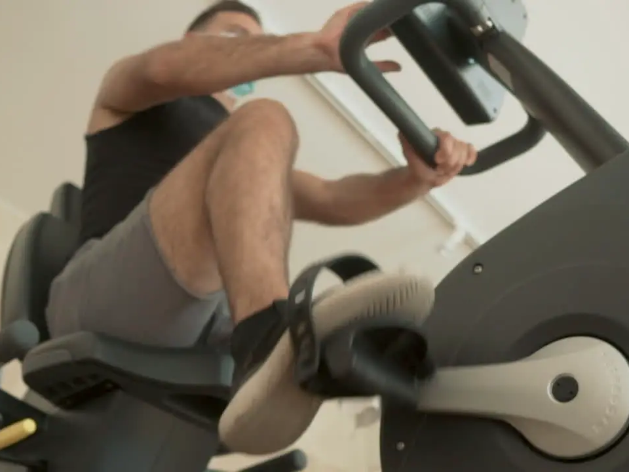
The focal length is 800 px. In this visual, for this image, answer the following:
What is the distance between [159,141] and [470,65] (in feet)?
1.97

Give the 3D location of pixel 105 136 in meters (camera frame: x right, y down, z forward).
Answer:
(-0.36, -0.17, 1.37)

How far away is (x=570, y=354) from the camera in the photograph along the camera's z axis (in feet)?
2.05

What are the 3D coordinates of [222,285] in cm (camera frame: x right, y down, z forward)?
(-12, 6, 103)

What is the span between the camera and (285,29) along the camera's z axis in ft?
6.09

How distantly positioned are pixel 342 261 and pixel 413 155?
520mm

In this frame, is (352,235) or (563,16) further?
(352,235)

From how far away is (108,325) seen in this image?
103 cm

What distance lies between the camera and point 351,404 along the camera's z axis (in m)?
2.71

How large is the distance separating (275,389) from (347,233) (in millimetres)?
1684

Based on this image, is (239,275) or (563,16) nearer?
(239,275)

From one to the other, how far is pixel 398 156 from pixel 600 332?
1.48m

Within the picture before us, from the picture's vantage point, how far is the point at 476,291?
71cm

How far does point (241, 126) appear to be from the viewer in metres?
0.99

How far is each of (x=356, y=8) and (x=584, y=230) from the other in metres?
0.41

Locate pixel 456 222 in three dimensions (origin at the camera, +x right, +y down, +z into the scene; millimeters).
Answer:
(402, -38, 2258)

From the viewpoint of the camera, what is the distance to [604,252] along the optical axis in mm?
663

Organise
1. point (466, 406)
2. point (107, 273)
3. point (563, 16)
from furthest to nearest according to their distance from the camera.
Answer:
point (563, 16) → point (107, 273) → point (466, 406)

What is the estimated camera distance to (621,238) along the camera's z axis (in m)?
0.66

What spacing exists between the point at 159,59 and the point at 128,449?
560mm

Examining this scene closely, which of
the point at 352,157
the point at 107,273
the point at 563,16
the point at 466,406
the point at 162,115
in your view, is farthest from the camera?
the point at 352,157

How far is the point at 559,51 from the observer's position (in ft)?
5.82

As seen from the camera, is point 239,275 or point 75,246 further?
point 75,246
